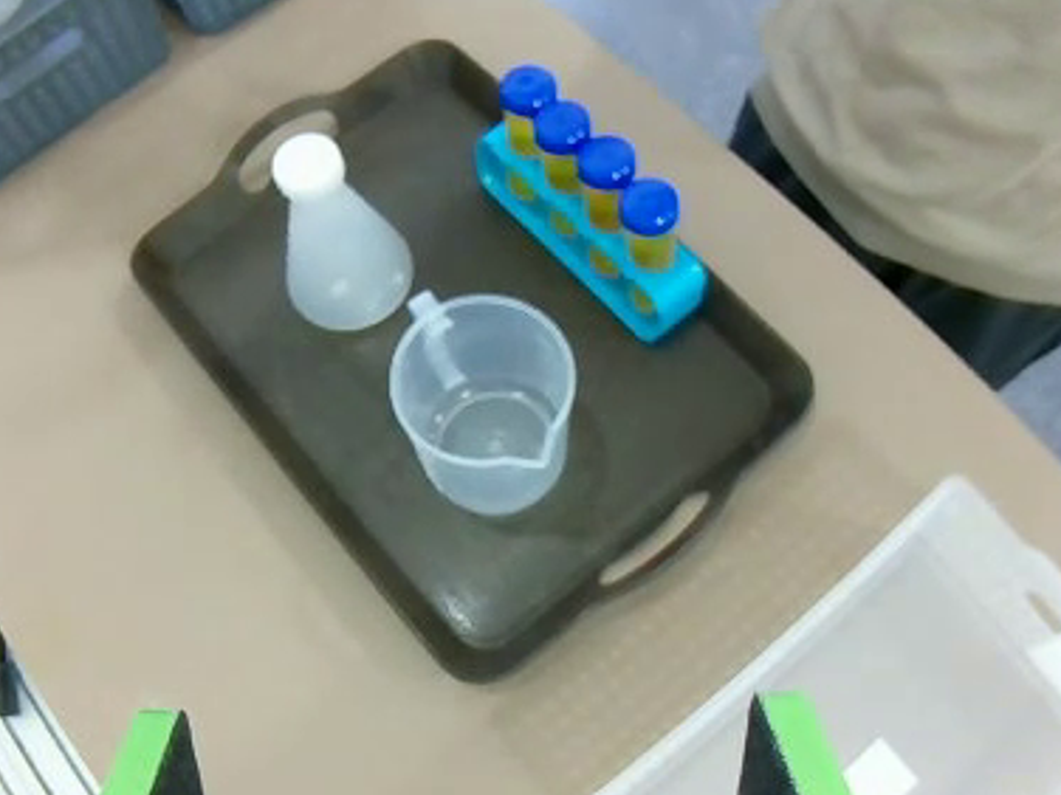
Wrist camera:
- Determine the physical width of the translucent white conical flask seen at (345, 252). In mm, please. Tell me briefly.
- 61 millimeters
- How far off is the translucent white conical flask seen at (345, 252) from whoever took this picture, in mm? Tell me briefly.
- It's about 609 millimeters away.
